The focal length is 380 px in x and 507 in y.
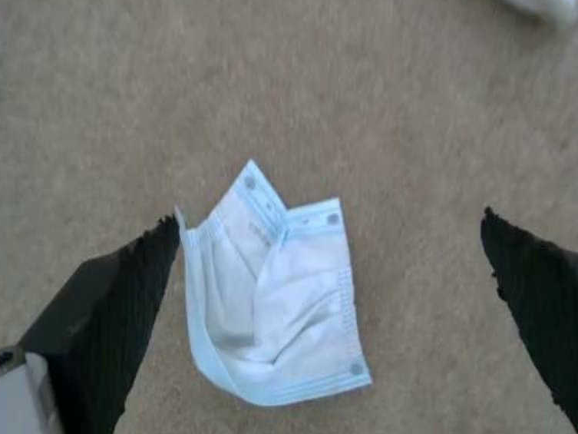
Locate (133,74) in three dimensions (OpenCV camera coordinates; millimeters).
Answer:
(-107, -74, 265)

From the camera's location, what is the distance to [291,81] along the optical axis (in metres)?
0.259

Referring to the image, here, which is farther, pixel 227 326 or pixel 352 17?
pixel 352 17

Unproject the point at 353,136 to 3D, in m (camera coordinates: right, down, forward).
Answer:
(0.044, -0.040, 0.251)

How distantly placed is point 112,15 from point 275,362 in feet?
0.703

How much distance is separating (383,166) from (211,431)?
0.546 feet

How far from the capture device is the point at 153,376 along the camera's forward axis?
0.764 ft

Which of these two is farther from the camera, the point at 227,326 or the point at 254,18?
the point at 254,18

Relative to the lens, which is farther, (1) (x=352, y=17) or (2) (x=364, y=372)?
(1) (x=352, y=17)

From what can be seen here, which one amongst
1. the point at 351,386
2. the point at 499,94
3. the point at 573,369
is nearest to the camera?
the point at 573,369

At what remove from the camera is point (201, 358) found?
21.3 cm

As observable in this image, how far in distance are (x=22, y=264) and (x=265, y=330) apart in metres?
0.165

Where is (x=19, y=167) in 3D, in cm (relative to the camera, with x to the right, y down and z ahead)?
(-18.1, -2.5, 25.8)

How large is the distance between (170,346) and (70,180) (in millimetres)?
109

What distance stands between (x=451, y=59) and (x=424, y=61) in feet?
0.061

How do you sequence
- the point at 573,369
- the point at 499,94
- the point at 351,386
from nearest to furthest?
the point at 573,369 → the point at 351,386 → the point at 499,94

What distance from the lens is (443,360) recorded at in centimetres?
22.7

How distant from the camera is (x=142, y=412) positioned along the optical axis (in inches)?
9.08

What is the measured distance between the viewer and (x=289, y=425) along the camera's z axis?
0.226 meters

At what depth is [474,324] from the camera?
0.754ft

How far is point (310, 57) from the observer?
26.1 centimetres

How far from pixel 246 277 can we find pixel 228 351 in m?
0.034

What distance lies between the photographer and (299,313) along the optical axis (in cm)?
22.0
